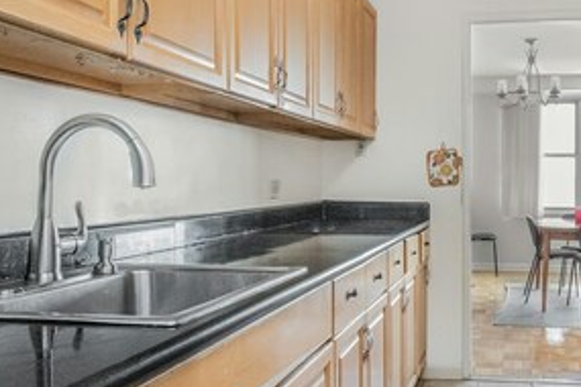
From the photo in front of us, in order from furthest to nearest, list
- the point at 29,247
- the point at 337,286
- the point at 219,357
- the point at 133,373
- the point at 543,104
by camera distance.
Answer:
the point at 543,104 → the point at 337,286 → the point at 29,247 → the point at 219,357 → the point at 133,373

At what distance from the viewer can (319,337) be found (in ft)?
5.82

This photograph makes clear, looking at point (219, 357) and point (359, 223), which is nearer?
point (219, 357)

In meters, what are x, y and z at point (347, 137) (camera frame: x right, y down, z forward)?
(0.31, -0.30, 4.12)

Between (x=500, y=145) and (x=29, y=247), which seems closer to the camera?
(x=29, y=247)

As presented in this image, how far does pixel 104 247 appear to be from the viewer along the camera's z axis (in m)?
1.83

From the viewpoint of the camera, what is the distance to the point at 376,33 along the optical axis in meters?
4.24

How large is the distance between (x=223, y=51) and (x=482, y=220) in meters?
7.51

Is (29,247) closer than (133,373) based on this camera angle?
No

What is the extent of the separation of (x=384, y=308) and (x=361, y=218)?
1.56 m

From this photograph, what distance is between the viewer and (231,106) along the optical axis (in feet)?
8.51

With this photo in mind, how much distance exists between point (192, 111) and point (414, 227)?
4.46 feet

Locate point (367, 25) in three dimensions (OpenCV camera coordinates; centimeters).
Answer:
(41, -88, 400)

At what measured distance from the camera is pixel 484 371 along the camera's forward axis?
427cm

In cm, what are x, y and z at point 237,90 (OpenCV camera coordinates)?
(-14, -28, 208)

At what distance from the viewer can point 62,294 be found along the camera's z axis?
1.56m

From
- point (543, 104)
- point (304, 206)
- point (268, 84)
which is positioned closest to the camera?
point (268, 84)

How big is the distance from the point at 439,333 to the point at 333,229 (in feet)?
3.27

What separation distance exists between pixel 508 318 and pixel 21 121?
4.88m

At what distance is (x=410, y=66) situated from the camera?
13.9 feet

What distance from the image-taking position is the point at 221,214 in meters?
2.87

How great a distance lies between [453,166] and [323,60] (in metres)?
1.44

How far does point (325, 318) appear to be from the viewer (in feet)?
6.01
